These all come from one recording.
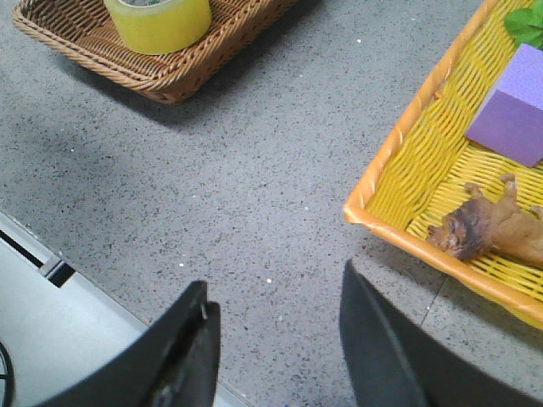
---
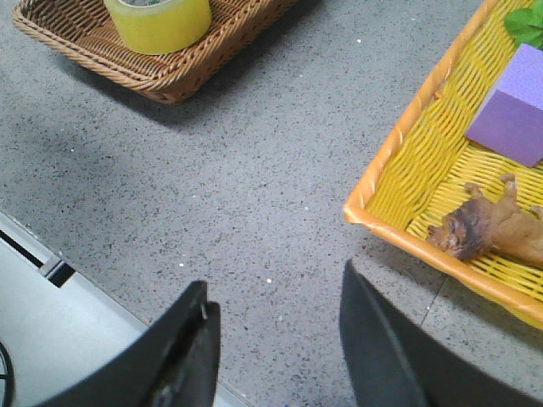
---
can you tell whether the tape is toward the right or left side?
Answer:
left
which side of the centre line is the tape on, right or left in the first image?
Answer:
left
